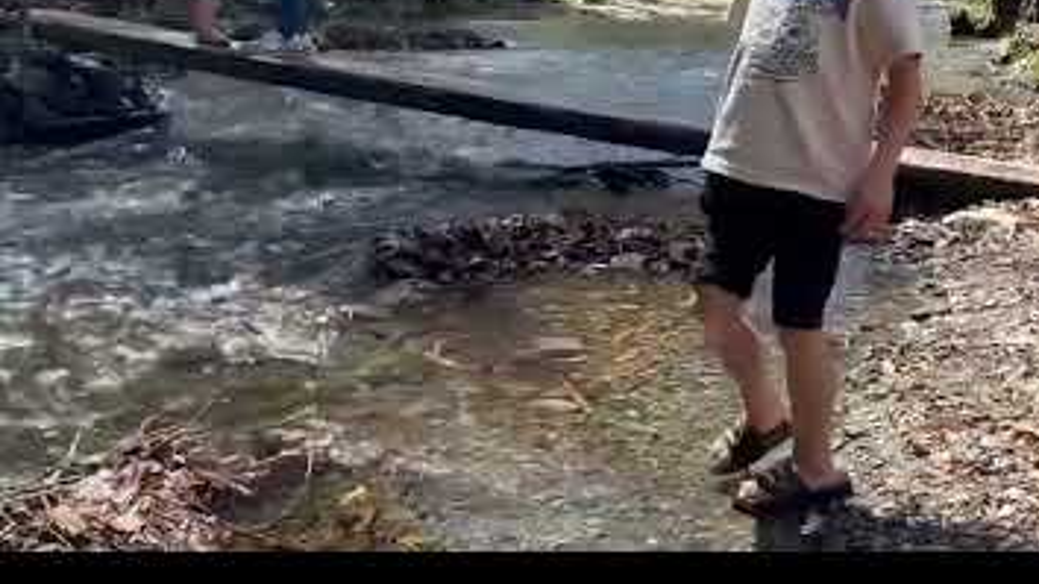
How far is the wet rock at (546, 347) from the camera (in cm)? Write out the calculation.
Edges: (517, 351), (586, 349)
Actual span: about 26.4 cm
Apparent span = sqrt((586 - 517)^2 + (351 - 349)^2) = 69 px
Focal length: about 1330 px
Distance from the camera = focal length * actual span / apparent span = 1330 * 26.4 / 69 = 508.9 cm
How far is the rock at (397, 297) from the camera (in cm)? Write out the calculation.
Edges: (370, 303), (421, 287)
Actual span: about 23.1 cm
Apparent span = sqrt((421 - 370)^2 + (303 - 287)^2) = 53 px
Distance from the camera = focal length * actual span / apparent span = 1330 * 23.1 / 53 = 579.7 cm
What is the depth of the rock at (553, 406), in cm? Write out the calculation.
Edges: (530, 404), (583, 409)
Actual span: about 17.7 cm
Apparent span = sqrt((583 - 530)^2 + (409 - 404)^2) = 53 px
Distance from the camera = focal length * actual span / apparent span = 1330 * 17.7 / 53 = 444.2 cm
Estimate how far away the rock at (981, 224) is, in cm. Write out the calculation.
Edges: (943, 224), (1019, 219)
Actual span: about 38.1 cm
Apparent span = sqrt((1019 - 943)^2 + (224 - 219)^2) = 76 px
Distance from the camera = focal length * actual span / apparent span = 1330 * 38.1 / 76 = 666.8 cm
